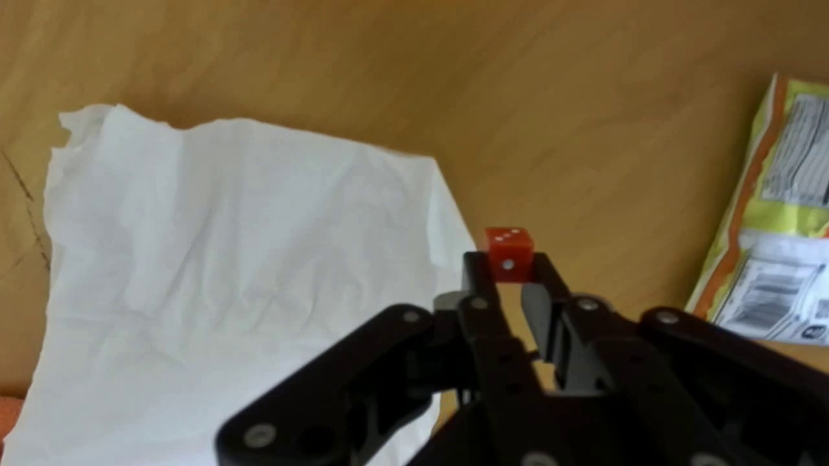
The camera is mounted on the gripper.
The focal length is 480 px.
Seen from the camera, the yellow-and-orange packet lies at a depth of 0.210 meters.
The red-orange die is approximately 0.015 meters in width.
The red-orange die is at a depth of 0.159 meters.
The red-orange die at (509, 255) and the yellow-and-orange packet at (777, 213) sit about 0.139 meters from each other.
